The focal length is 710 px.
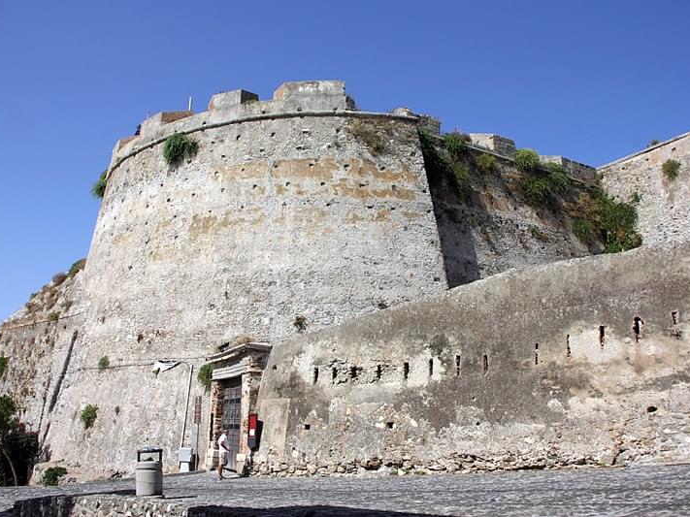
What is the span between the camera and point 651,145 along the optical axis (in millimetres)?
21294

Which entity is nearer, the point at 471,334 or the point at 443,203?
the point at 471,334

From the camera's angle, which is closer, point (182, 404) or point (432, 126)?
point (182, 404)

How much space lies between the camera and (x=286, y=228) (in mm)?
17146

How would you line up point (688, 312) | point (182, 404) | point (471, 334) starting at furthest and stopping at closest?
1. point (182, 404)
2. point (471, 334)
3. point (688, 312)

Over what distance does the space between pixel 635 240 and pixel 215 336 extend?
41.3 feet

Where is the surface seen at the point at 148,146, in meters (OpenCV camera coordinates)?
(-5.61, -3.20, 20.38)

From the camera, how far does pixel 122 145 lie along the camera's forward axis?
72.5 feet

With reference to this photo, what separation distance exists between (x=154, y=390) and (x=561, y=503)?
13495 mm

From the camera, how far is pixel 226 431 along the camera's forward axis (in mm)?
14975

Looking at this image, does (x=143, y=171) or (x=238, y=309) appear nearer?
(x=238, y=309)

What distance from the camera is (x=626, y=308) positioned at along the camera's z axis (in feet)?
28.1

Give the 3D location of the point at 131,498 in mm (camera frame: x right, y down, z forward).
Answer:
(-2399, 2695, 8010)

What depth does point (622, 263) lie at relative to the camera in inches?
348

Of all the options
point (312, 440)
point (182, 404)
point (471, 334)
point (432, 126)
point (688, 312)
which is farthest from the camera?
point (432, 126)

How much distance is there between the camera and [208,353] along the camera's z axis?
1659 cm

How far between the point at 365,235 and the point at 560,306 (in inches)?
322

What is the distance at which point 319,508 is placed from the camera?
5846mm

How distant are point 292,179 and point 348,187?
143 centimetres

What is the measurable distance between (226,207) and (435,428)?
31.0 feet

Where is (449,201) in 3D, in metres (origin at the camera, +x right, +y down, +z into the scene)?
(2.76, -1.51, 18.60)

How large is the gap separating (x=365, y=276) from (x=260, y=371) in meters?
3.71

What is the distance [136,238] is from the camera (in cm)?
1951
